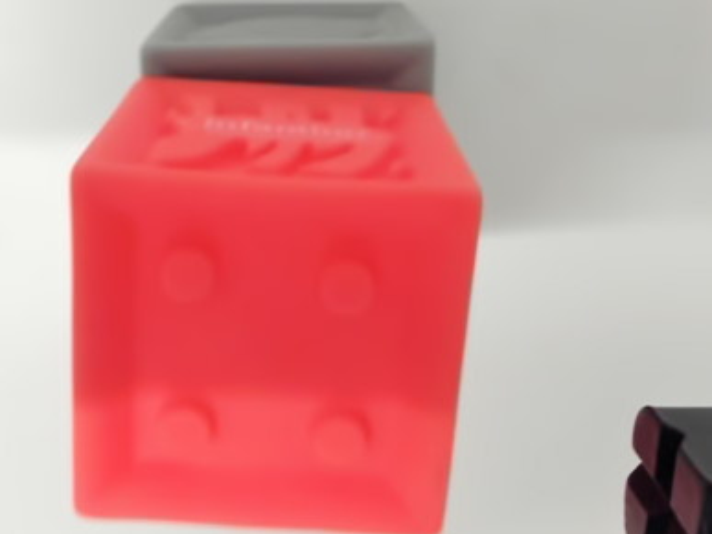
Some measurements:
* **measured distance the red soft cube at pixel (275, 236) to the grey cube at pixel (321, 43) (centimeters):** 5.9
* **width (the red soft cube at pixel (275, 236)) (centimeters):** 5.3
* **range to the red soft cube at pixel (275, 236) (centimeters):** 12.5
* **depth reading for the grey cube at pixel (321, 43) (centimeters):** 17.4
